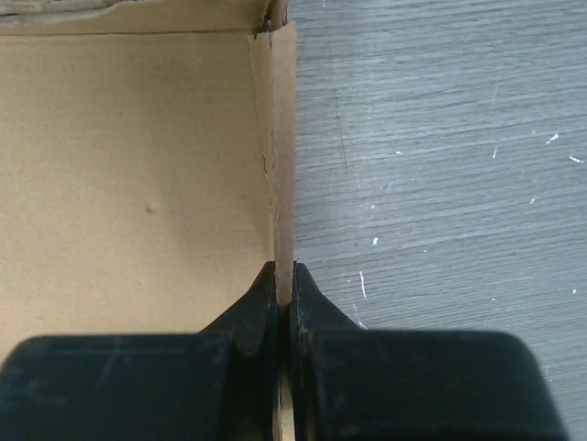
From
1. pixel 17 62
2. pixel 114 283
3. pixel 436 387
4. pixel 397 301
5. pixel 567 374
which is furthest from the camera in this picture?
pixel 567 374

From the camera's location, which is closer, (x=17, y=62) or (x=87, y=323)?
(x=17, y=62)

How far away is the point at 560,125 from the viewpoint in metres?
0.150

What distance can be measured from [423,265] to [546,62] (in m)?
0.097

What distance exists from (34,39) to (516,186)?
0.645 feet

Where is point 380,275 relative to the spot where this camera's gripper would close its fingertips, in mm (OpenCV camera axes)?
(47, 7, 26)

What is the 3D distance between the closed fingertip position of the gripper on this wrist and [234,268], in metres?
0.027

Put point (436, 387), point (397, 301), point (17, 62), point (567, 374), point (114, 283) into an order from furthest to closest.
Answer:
point (567, 374) → point (397, 301) → point (114, 283) → point (17, 62) → point (436, 387)

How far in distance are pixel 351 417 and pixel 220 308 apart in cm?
14.9

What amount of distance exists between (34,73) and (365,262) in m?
0.150

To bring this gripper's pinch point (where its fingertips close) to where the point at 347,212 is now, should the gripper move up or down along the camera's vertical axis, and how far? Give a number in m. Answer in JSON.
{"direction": "up", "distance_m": 0.023}

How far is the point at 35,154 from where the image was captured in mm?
132

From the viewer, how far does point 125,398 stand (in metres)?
0.031

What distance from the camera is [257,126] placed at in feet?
0.444

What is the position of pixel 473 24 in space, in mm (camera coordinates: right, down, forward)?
(67, -72, 128)

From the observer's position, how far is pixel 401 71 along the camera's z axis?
133mm

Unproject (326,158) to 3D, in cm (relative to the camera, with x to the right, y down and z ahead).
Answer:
(1.5, -2.7, 14.5)

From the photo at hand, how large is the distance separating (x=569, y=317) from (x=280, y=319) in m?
0.193

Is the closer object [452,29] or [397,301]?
[452,29]

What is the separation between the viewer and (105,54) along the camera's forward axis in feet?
0.397

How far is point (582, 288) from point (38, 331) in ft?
0.920

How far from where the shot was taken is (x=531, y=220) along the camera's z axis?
171mm

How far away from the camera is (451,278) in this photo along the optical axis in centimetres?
18.1

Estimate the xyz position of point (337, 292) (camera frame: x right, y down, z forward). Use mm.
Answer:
(24, 33, 177)

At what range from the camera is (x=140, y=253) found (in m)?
0.155

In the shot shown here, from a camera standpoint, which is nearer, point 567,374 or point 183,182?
point 183,182

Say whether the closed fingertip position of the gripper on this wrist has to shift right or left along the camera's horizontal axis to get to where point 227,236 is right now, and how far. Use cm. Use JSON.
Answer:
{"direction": "left", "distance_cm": 2.4}
